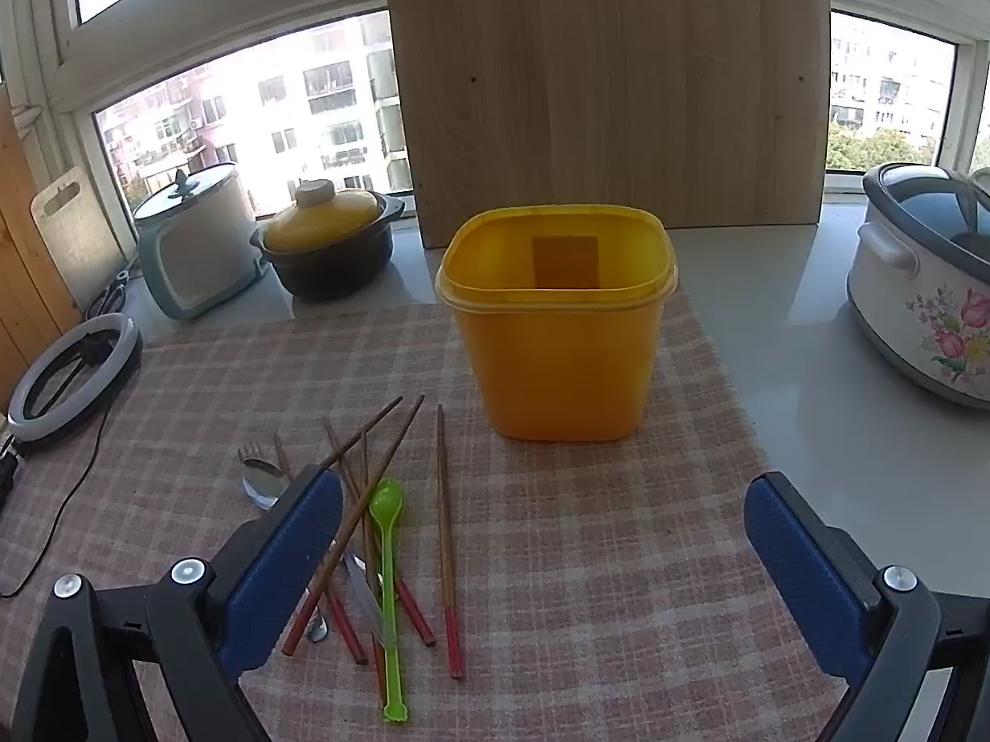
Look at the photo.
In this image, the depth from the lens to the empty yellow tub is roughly 10.9 in.
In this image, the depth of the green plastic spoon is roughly 10.8 in.
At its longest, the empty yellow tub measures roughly 6.8 in.
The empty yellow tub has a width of 4.8 in.
